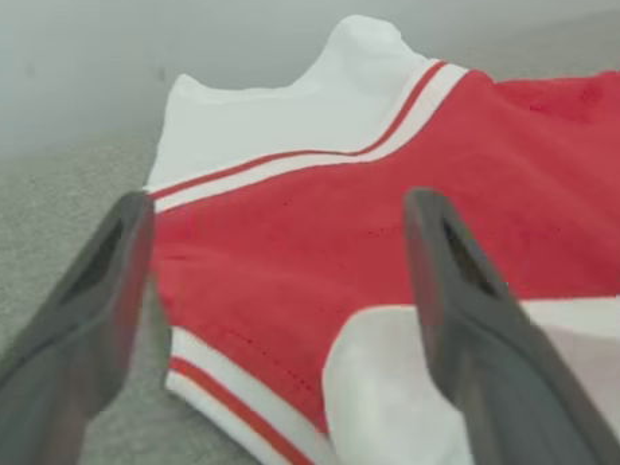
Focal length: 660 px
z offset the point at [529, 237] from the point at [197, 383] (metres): 0.052
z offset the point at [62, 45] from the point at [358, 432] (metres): 0.282
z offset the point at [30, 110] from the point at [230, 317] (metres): 0.258
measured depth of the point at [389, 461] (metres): 0.123
